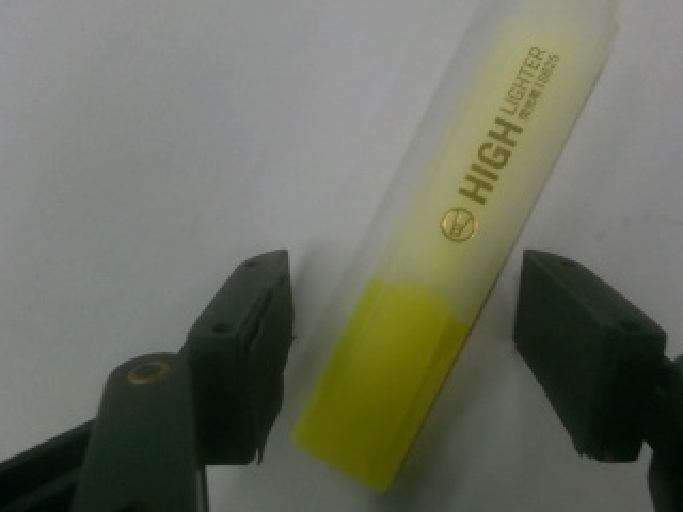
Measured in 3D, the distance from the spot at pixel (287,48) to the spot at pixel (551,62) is 6.7 centimetres.
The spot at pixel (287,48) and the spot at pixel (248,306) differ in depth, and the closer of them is the spot at pixel (248,306).
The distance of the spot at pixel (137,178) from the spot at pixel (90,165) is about 1.4 centimetres.
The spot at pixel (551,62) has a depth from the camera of 10.6 centimetres.
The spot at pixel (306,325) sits 11.7 centimetres from the camera.
